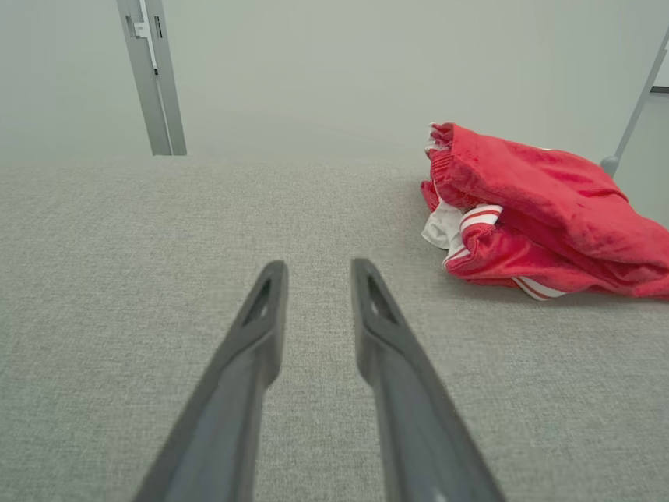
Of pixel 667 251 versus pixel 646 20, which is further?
pixel 646 20

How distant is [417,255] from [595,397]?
0.14m

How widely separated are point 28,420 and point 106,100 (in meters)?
0.72

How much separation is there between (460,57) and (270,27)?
1.185 feet

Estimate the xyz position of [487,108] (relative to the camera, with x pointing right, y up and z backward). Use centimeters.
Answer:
(31.3, 29.0, -79.9)

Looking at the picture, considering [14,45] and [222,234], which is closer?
[222,234]

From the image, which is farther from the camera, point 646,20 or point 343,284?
point 646,20

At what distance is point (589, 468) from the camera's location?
0.19m

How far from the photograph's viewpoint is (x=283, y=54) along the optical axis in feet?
2.31

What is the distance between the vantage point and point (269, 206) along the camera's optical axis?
0.35 m

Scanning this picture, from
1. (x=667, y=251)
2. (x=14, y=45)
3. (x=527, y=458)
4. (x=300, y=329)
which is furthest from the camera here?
(x=14, y=45)

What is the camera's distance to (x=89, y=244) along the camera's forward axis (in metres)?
0.29

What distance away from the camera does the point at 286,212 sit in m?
0.34

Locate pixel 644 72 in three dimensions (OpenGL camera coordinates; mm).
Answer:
(621, 357, -783)

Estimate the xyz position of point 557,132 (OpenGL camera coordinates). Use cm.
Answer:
(47.4, 25.2, -84.2)

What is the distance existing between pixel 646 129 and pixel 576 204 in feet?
7.93

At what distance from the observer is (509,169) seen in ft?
0.87

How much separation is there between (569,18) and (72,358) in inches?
35.93

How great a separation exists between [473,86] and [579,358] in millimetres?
672

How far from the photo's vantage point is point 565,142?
856 millimetres

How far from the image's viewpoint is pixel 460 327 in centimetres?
24.9

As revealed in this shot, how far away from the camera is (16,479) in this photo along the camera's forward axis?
0.16 m

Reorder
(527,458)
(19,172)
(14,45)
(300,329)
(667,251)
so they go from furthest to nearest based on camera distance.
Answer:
(14,45) → (19,172) → (667,251) → (300,329) → (527,458)
